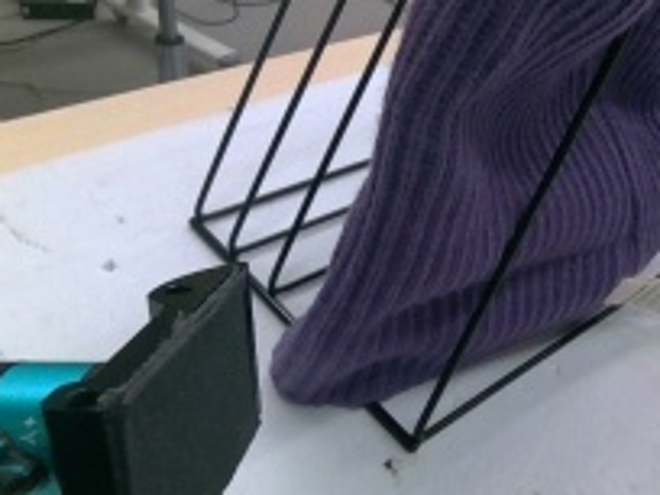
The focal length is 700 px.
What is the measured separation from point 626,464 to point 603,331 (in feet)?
0.229

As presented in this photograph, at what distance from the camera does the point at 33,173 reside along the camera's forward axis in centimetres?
37.7

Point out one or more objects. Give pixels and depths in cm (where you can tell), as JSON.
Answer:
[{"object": "hat", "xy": [522, 127], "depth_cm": 20.7}, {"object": "rack", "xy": [296, 189]}]

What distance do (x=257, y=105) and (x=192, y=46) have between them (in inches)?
57.73

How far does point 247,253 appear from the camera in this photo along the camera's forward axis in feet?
1.085

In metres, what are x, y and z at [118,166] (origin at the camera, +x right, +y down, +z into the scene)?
(-0.106, -0.041, 0.385)

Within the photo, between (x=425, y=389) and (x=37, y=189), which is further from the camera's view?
(x=37, y=189)

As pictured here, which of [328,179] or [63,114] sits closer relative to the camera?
[328,179]

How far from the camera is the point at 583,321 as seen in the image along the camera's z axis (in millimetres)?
302

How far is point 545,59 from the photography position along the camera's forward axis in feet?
0.571

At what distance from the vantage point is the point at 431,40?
16.7 cm

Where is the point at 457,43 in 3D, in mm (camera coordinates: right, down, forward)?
(31, -48, 165)

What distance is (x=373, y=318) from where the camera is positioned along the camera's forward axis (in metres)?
0.221

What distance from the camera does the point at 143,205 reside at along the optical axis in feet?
1.178

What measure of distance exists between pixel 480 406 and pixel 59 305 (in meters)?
0.174

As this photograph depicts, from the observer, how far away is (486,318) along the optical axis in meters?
0.251

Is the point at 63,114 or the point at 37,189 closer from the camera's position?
the point at 37,189

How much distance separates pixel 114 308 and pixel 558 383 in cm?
18.3
